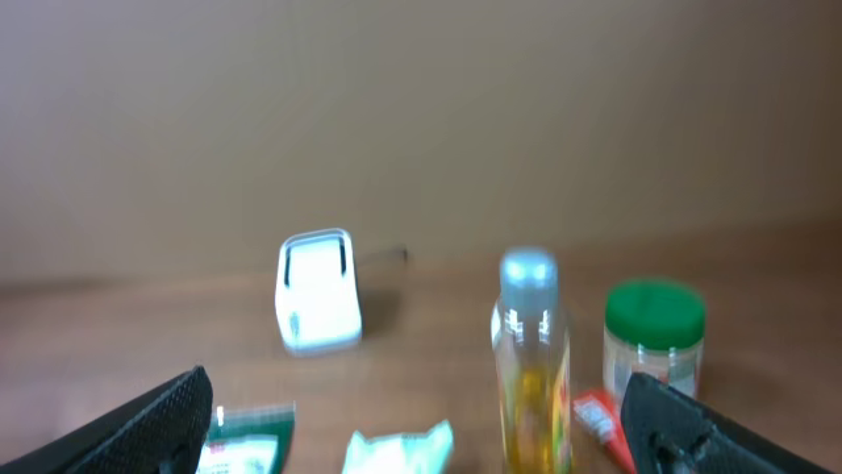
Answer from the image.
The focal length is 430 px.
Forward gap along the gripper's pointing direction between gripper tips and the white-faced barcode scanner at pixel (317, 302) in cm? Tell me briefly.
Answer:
Close to 31 cm.
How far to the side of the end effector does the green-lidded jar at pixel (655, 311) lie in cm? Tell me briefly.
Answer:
It's 17 cm right.
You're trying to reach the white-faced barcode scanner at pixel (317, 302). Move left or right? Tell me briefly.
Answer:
The answer is left.
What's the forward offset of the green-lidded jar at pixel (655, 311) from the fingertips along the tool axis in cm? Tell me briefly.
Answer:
That'd be 18 cm.
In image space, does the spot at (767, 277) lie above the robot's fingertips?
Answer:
Yes.
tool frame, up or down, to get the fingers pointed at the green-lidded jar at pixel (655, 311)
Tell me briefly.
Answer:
Shift down.
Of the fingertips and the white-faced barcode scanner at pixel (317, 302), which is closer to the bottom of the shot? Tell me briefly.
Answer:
The fingertips are nearer the bottom of the shot than the white-faced barcode scanner at pixel (317, 302).
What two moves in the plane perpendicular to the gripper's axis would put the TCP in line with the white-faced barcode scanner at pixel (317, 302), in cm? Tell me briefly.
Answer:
Move the gripper 11 cm left and 18 cm down.
